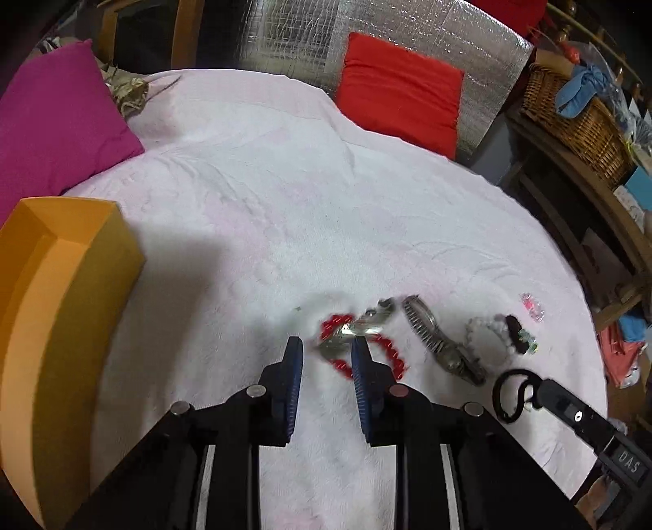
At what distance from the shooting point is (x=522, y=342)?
0.201 metres

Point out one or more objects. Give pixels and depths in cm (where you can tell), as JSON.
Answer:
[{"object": "orange box", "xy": [53, 310]}, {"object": "red cushion", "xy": [399, 98], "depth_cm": 55.3}, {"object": "red bead bracelet", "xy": [379, 355]}, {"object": "wicker basket", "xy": [579, 118]}, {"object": "silver bangle", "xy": [359, 328]}, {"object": "magenta cushion", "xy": [53, 135]}]

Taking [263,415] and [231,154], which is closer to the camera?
[263,415]

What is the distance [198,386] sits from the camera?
0.432ft

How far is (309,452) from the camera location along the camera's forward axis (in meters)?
0.125

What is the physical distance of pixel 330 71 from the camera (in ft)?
2.099

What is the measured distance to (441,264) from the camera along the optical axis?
0.811ft

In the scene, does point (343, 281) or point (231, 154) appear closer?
point (343, 281)

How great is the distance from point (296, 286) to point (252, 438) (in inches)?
5.56

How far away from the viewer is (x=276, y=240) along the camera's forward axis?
0.214m

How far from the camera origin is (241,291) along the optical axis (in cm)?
17.9

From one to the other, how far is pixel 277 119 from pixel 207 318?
36.1cm

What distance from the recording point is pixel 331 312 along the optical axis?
0.188 meters

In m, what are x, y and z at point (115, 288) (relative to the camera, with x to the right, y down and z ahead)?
(-0.144, 0.007, 0.126)

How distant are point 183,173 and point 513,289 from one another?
1.440 ft

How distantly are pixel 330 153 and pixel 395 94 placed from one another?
0.441 metres

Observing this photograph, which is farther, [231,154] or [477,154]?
[477,154]

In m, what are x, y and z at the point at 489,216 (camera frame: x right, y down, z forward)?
(0.301, -0.113, 0.377)
